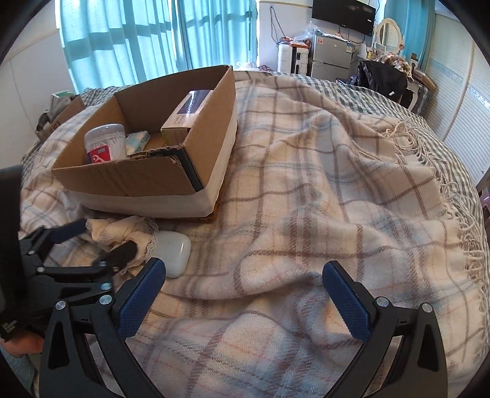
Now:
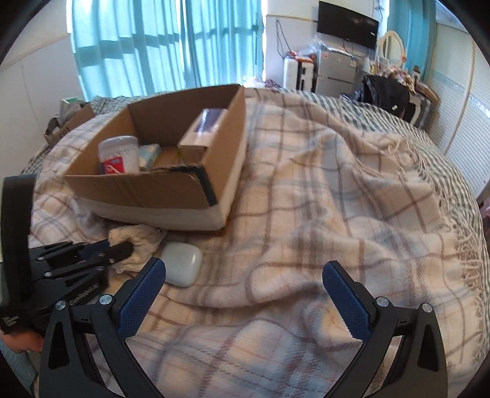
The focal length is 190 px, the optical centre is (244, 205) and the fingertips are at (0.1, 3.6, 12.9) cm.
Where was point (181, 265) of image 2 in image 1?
[169, 254]
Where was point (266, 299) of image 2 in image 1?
[256, 291]
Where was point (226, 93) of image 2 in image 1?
[213, 74]
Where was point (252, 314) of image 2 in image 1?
[242, 307]
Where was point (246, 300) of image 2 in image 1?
[235, 292]
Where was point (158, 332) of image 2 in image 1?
[147, 325]
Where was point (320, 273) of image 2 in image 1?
[315, 263]
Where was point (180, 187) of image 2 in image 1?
[163, 172]
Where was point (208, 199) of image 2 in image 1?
[193, 183]
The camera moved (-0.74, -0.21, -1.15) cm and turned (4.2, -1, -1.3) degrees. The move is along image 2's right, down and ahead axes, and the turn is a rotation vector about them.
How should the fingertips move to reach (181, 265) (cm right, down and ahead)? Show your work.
In image 1: (169, 254)
Lens distortion: too large to triangulate
Estimated depth ≈ 18.5 cm
Right of the camera ≈ -6.7 cm
Down from the camera ≈ 6.3 cm
Offset = (right, down, depth) − fingertips = (-6.7, 6.3, 18.5) − (0.1, 3.6, 12.9) = (-6.8, 2.7, 5.6) cm
If I closed now, would that point be between the fingertips? no
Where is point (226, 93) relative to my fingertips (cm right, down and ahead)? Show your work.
In image 1: (213, 74)
Lens distortion: too large to triangulate
Estimated depth ≈ 24.5 cm
Right of the camera ≈ -2.8 cm
Down from the camera ≈ -16.6 cm
Offset = (right, down, depth) − fingertips = (-2.8, -16.6, 24.5) − (0.1, 3.6, 12.9) = (-2.9, -20.2, 11.6) cm
If I closed now, would that point be between the fingertips? no
